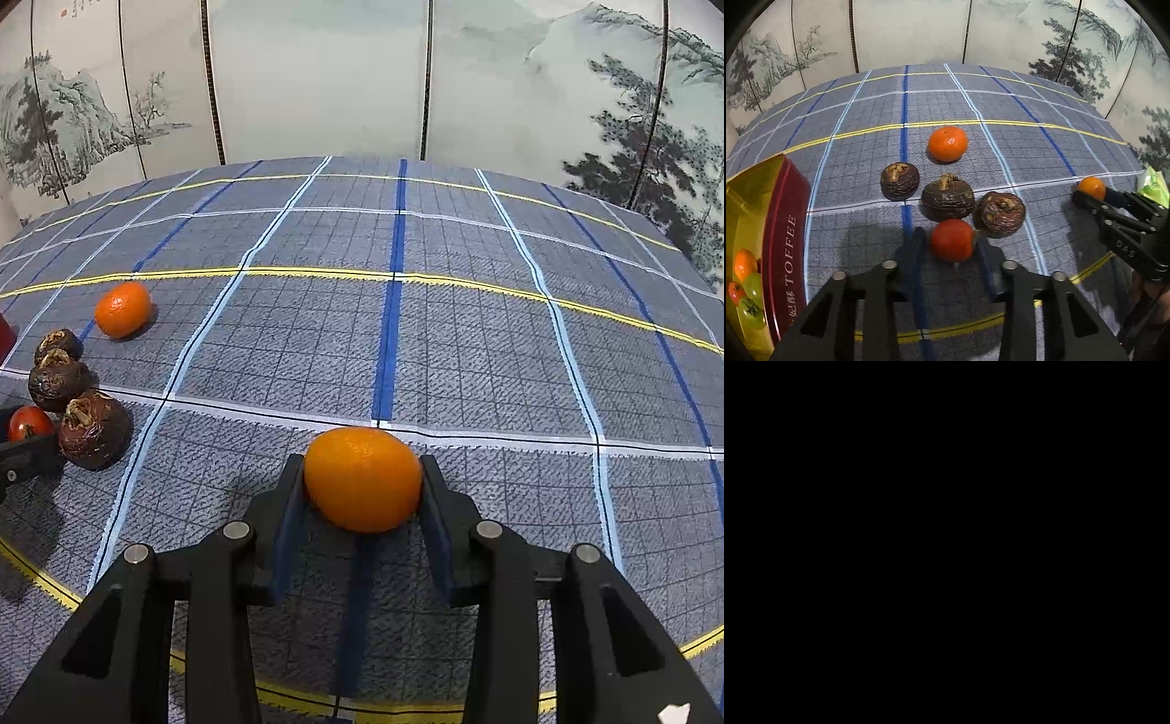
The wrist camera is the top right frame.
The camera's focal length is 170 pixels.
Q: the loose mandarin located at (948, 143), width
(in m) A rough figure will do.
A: 0.04
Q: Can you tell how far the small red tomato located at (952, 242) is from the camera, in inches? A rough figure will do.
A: 4
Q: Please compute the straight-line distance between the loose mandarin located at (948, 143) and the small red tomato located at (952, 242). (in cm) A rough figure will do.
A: 9
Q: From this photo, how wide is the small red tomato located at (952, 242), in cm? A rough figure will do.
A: 3
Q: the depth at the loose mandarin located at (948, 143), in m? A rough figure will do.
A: 0.15
